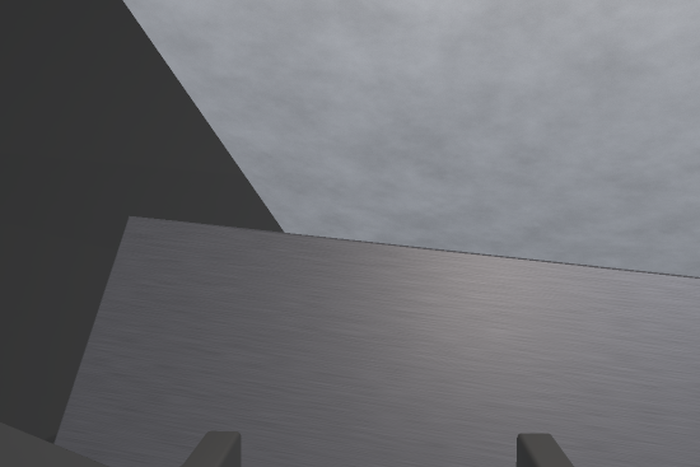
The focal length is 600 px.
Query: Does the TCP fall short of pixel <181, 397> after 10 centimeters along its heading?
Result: yes
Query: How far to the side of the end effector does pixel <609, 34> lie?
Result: 16.0 centimeters to the right, roughly.
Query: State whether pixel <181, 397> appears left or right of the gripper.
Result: The answer is left.
